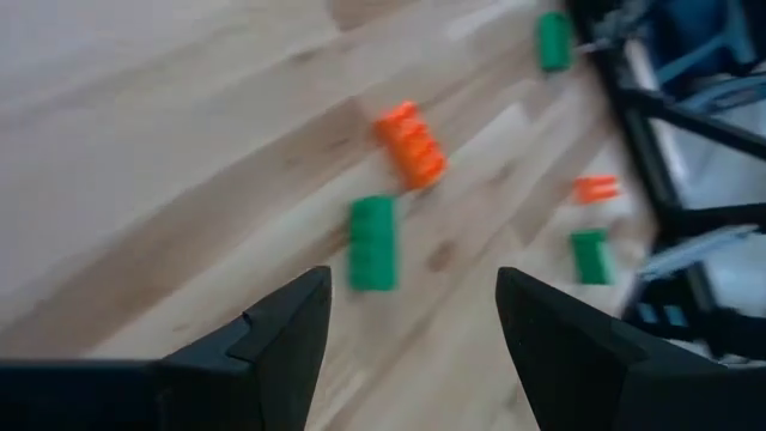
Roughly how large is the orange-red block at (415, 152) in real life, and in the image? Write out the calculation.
Real size: about 6.3 cm
Endpoints: (392, 111), (432, 183)
Size in pixels = sqrt((432 - 392)^2 + (183 - 111)^2) = 82 px
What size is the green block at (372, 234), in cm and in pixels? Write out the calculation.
Real size: about 6.3 cm
Endpoints: (372, 196), (372, 290)
Size in pixels = 290 - 196 = 94 px
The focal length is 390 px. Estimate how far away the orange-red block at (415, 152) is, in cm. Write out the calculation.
Depth = focal length * real size / size in pixels = 390 * 6.3 / 82 = 30.0 cm
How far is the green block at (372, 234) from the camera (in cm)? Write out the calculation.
Depth = focal length * real size / size in pixels = 390 * 6.3 / 94 = 26.1 cm
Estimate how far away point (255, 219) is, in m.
0.243
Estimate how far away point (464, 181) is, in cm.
35.7
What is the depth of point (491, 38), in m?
0.400
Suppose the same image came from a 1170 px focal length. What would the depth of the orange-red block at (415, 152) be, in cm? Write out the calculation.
Depth = focal length * real size / size in pixels = 1170 * 6.3 / 82 = 89.9 cm
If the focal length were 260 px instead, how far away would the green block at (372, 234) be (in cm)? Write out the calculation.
Depth = focal length * real size / size in pixels = 260 * 6.3 / 94 = 17.4 cm
